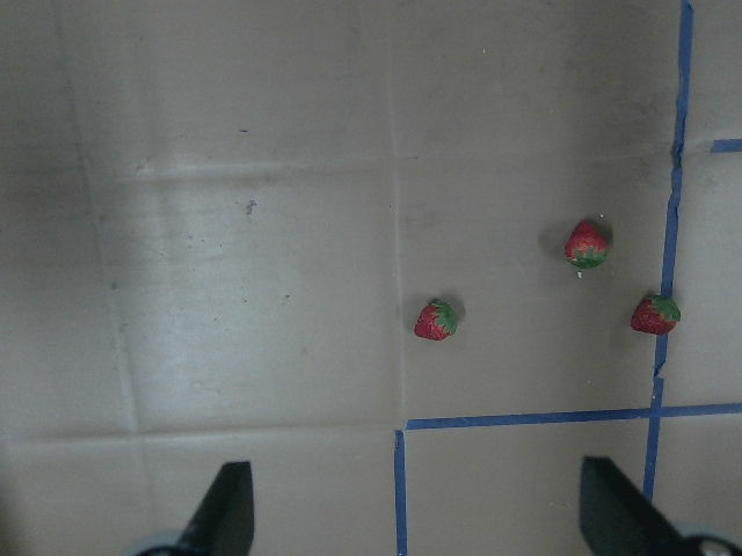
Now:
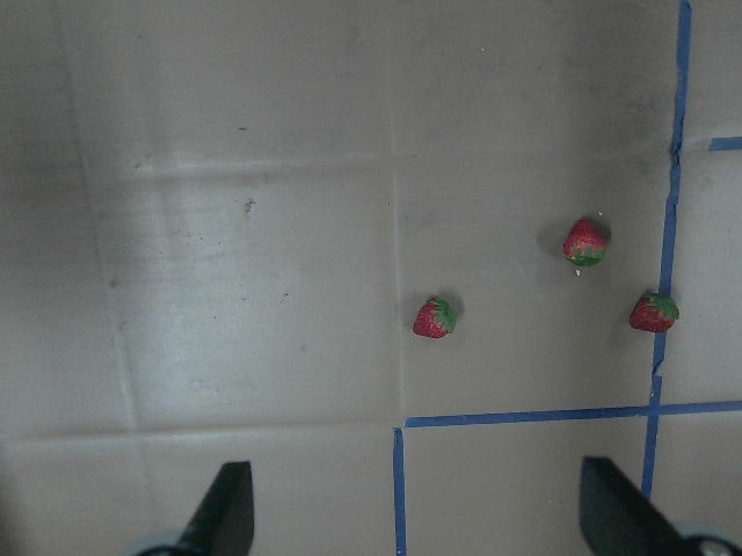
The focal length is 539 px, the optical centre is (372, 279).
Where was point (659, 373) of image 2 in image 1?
[660, 375]
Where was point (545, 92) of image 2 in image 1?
[546, 93]
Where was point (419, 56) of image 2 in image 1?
[420, 58]
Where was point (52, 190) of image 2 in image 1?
[53, 192]
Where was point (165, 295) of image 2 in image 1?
[166, 297]
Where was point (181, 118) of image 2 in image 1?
[182, 120]
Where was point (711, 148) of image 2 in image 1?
[712, 150]
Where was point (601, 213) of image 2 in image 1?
[602, 215]
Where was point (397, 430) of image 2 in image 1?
[398, 432]
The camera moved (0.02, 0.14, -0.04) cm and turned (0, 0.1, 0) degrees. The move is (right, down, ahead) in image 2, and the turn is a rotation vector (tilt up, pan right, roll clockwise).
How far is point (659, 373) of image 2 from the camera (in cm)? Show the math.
Same point in image 1: (660, 375)
Lens distortion: small
Without the rotation = (660, 375) rotated by (0, -0.1, 0) degrees = (659, 375)
Parallax in y = 375 − 373 = 2 px, too small to triangulate
Depth ≈ 48.8 cm
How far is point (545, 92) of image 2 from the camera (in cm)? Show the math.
Same point in image 1: (546, 93)
Lens distortion: small
Without the rotation = (546, 93) rotated by (0, -0.1, 0) degrees = (545, 93)
Parallax in y = 93 − 92 = 1 px, too small to triangulate
Depth ≈ 42.6 cm
